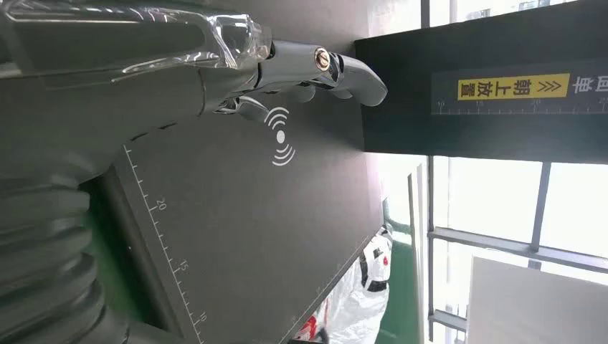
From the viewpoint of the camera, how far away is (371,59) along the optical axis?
37.2cm
